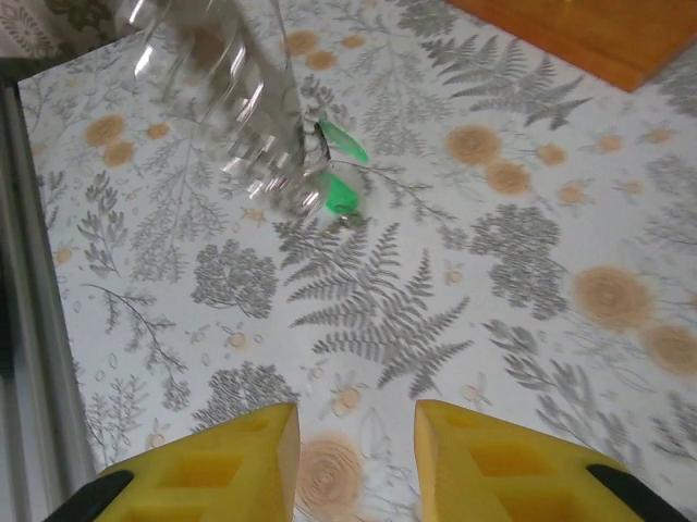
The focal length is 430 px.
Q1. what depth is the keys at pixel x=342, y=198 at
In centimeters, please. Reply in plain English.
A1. The estimated depth of the keys at pixel x=342, y=198 from the camera is 30.9cm.

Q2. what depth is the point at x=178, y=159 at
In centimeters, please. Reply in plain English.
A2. The estimated depth of the point at x=178, y=159 from the camera is 35.9cm.

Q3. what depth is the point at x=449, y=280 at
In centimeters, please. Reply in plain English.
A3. The estimated depth of the point at x=449, y=280 from the camera is 27.2cm.

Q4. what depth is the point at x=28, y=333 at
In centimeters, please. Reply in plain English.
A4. The estimated depth of the point at x=28, y=333 from the camera is 29.2cm.

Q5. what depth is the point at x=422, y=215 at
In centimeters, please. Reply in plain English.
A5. The estimated depth of the point at x=422, y=215 from the camera is 29.9cm.

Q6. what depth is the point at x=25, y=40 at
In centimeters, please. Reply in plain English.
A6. The estimated depth of the point at x=25, y=40 from the camera is 49.1cm.

